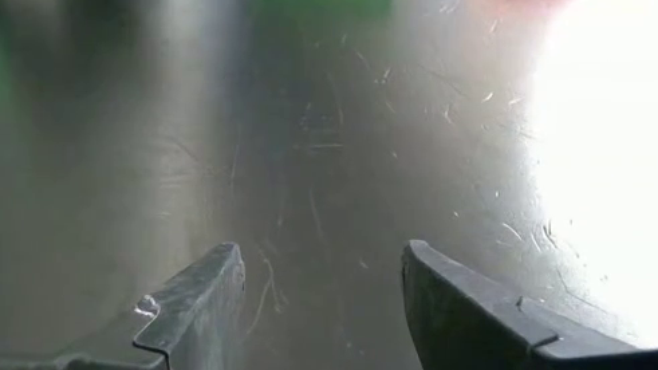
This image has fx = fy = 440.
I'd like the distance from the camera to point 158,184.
around 22.1 cm
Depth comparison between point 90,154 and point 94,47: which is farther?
point 94,47
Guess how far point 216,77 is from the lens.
around 27.7 cm
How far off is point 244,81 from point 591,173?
around 22.6 cm
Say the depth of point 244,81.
around 27.9 cm
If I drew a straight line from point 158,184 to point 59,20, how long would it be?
around 16.1 cm
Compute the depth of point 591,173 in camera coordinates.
around 28.6 cm
